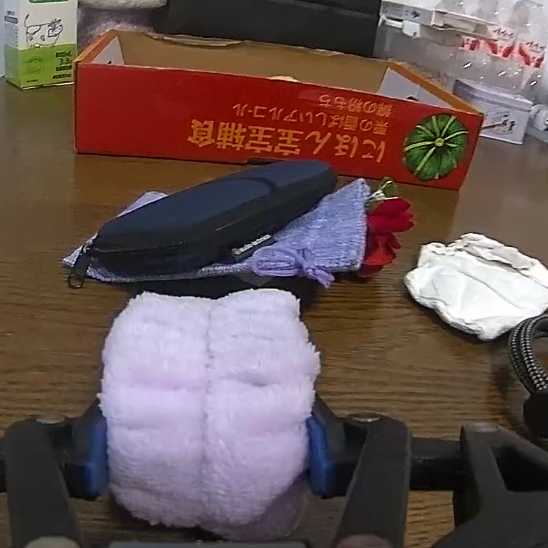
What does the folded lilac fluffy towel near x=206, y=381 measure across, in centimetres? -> approx. 4.9 cm
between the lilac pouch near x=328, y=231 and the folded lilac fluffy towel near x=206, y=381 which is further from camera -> the lilac pouch
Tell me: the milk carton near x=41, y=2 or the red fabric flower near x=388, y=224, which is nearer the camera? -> the red fabric flower
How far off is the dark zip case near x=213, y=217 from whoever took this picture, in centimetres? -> approx. 22.8 cm
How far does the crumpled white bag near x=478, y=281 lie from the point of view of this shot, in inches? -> approx. 10.6 in
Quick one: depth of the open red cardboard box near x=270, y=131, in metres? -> approx. 0.393 m
